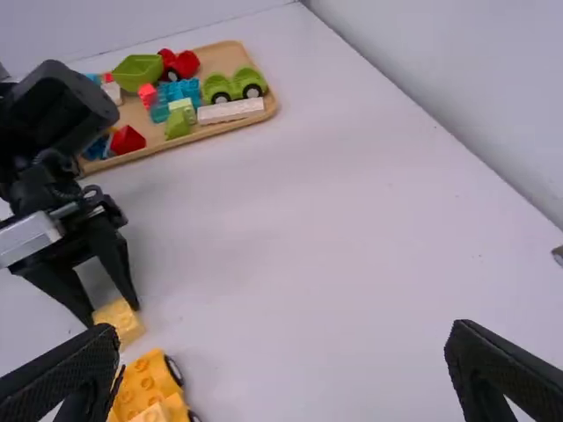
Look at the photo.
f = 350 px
how far do the fingers have to go forward to get to the red wedge at [127, 141]
(1) 20.3 cm (2) 37.8 cm (3) 70.5 cm
2
Tell me how much farther the gripper must advance to line up with the long white block at [230, 111].
(1) 18.6 cm (2) 43.6 cm (3) 12.2 cm (4) 28.5 cm
2
In the photo, does the long white block at [230, 111] appear to the left of the hand?
(1) Yes (2) No
1
Camera view: the red wedge at [127, 141] left or right of the gripper?
(1) left (2) right
1
